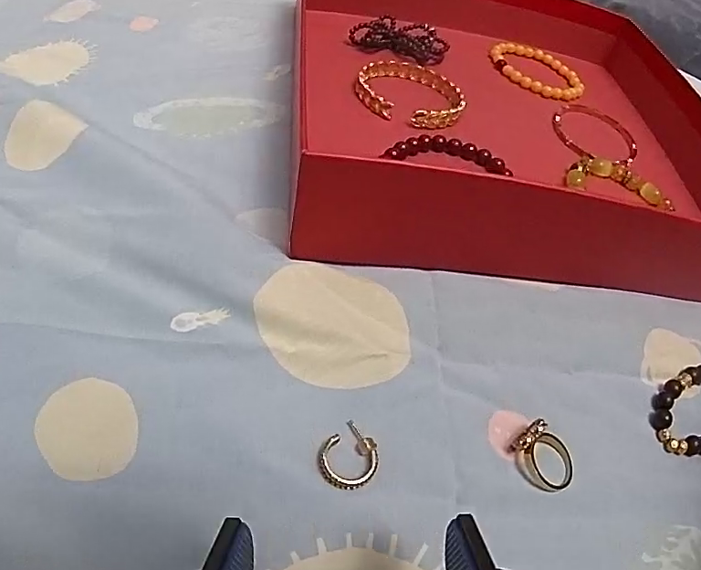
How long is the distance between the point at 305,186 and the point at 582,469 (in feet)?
0.431

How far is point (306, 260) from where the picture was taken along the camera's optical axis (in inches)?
8.11

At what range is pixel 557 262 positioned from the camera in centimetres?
21.2

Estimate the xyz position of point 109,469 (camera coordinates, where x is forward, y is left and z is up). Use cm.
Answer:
(14.7, 7.1, -5.2)

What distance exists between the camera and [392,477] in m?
0.160

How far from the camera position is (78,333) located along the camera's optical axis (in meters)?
0.173

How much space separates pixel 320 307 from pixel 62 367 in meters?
0.090

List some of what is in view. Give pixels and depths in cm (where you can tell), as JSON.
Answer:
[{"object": "silver hoop earring", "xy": [349, 456]}, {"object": "red box", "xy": [528, 248], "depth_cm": 20.5}, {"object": "gold ring", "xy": [548, 460]}]

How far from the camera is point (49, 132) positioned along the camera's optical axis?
9.08 inches

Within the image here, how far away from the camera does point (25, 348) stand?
166 mm

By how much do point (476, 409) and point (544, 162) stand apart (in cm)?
16.0

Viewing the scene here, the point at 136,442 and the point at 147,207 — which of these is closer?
the point at 136,442

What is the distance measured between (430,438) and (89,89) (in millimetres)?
247

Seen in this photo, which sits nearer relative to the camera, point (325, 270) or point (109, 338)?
point (109, 338)

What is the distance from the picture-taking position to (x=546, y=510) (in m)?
0.160

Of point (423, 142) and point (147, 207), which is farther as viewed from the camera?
point (423, 142)

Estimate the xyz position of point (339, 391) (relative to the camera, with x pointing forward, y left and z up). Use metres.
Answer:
(0.175, 0.004, -0.033)

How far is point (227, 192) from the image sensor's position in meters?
0.226
